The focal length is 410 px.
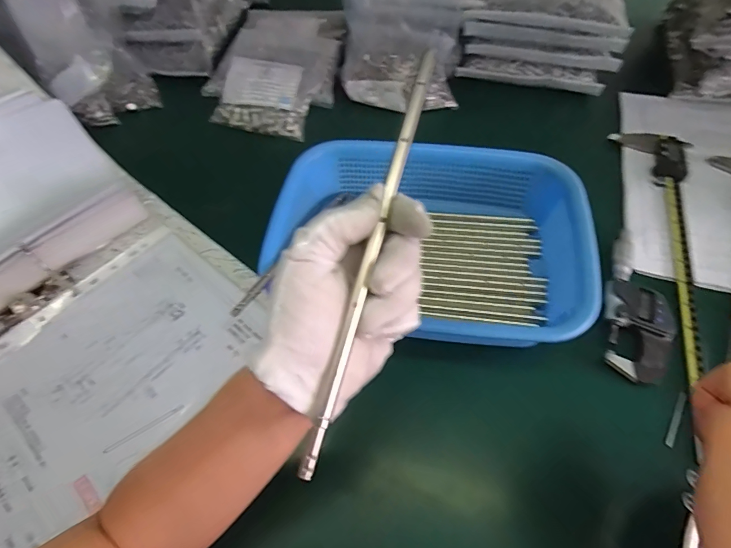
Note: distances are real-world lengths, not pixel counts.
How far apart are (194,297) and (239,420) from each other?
0.244m

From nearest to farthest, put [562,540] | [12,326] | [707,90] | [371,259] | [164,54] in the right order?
1. [371,259]
2. [562,540]
3. [12,326]
4. [707,90]
5. [164,54]

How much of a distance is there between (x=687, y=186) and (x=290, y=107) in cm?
48.4

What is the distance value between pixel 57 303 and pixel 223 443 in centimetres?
30.8

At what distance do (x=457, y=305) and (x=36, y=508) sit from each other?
38.9 cm

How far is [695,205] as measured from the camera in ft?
1.446

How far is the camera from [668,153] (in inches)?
18.61

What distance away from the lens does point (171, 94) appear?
1.929ft

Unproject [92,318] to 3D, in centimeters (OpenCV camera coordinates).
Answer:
(-27.6, 4.5, 41.1)

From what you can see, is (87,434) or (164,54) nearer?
(87,434)

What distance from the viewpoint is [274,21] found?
599 mm

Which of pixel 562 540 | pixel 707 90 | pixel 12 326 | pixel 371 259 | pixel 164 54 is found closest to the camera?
pixel 371 259

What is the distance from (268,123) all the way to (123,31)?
0.241 meters

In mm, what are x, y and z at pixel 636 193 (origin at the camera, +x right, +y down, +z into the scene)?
(307, -91, 460)

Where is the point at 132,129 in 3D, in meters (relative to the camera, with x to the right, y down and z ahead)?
(-0.335, -0.208, 0.584)

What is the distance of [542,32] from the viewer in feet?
1.659

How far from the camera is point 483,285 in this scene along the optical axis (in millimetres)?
408

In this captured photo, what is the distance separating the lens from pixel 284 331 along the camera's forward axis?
0.182 m

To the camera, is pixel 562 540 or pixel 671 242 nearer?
pixel 562 540

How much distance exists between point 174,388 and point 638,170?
554mm

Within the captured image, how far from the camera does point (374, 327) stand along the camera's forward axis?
0.679 feet

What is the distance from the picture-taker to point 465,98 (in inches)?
22.57

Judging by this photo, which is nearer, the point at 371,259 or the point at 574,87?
the point at 371,259
